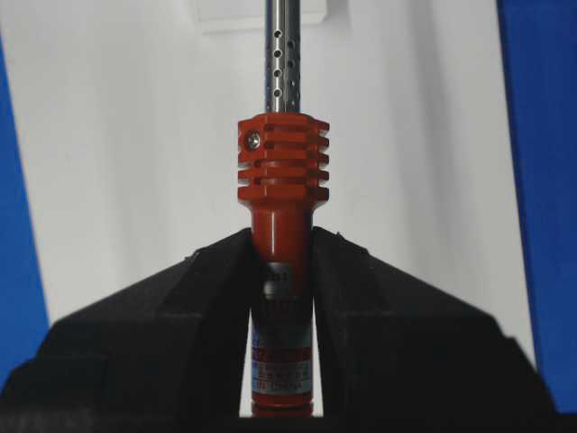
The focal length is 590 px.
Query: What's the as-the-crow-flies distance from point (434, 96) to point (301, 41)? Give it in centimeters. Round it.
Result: 7
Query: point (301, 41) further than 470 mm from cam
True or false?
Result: false
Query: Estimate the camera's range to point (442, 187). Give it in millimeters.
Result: 288
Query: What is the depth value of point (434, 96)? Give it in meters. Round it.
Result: 0.29
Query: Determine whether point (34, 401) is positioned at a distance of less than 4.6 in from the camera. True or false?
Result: true
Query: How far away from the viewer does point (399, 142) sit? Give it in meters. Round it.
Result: 0.28
